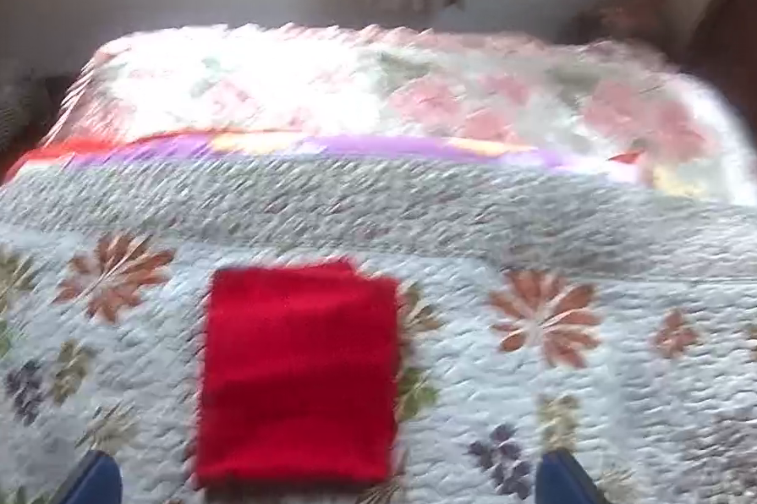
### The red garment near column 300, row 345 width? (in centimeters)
About 22.8 centimeters.

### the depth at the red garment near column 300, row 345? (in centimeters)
About 61.6 centimeters.

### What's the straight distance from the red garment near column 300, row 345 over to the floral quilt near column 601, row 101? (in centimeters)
About 114.0 centimeters.

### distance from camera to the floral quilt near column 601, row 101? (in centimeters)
About 118.3 centimeters.

